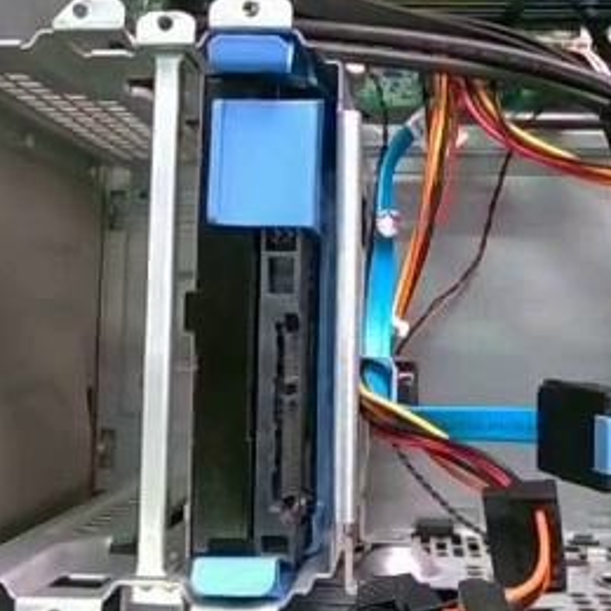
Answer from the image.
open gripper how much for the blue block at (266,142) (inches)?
0.9 inches
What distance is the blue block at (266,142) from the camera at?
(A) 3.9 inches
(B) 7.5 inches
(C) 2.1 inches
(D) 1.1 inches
(B) 7.5 inches
